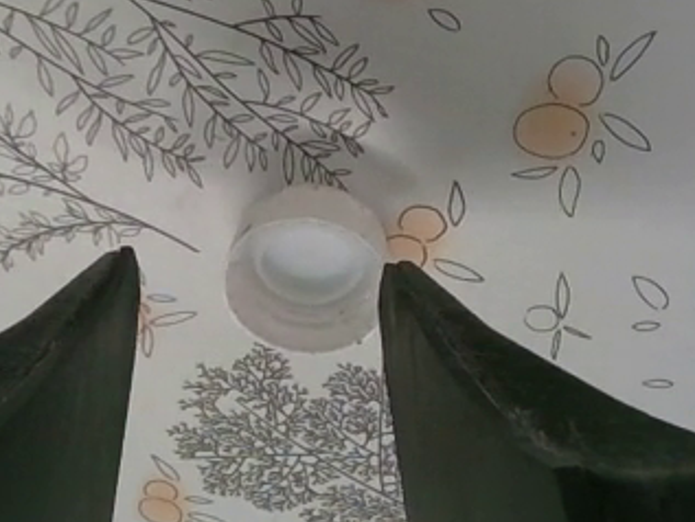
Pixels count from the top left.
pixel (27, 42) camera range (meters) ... 0.148
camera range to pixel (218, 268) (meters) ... 0.175
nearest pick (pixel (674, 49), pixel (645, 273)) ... pixel (674, 49)
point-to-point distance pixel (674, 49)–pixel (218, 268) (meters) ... 0.093
